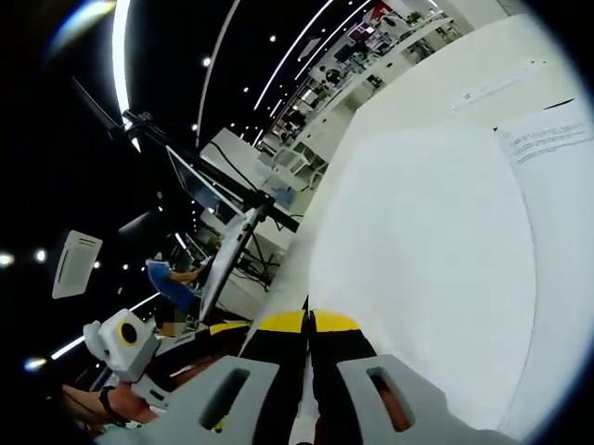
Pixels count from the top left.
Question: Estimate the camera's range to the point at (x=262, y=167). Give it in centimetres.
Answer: 384.3 centimetres

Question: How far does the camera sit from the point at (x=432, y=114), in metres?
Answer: 0.273 metres

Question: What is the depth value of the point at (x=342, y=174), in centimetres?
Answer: 48.8 centimetres

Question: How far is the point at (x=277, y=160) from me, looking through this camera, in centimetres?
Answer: 324.5 centimetres

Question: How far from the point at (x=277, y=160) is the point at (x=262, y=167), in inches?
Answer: 28.7 inches

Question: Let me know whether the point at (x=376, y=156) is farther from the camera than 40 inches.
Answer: No

